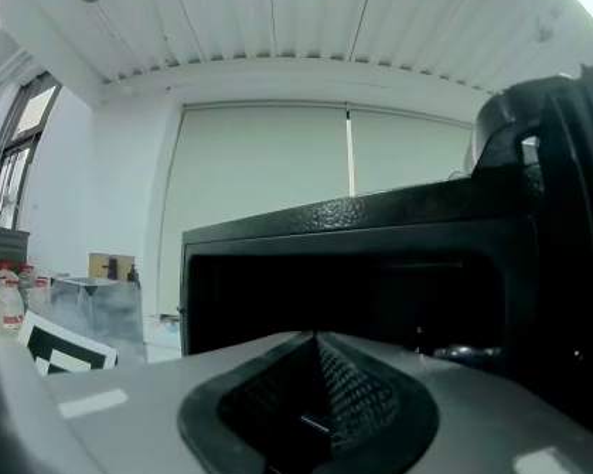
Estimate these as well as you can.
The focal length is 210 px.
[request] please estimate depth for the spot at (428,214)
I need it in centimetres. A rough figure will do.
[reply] 9cm
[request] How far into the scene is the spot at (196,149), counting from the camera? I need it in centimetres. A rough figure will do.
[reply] 189cm
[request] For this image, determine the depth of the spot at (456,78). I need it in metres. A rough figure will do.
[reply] 1.55m
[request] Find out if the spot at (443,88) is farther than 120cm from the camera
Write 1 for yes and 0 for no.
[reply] 1
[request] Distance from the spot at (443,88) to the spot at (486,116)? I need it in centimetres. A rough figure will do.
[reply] 260cm
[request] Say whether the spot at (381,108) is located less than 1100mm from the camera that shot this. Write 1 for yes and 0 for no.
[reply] 0
